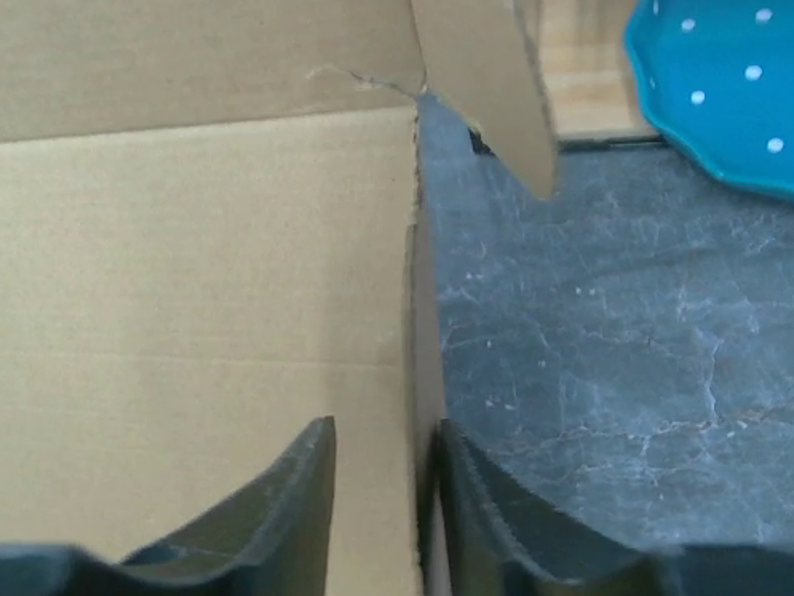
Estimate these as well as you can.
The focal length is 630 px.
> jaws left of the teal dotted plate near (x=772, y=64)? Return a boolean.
True
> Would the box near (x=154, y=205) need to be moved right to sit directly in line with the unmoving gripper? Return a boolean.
True
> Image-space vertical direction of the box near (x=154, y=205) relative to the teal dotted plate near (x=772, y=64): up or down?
Down.
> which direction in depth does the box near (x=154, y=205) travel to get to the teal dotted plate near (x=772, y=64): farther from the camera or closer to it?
Farther.
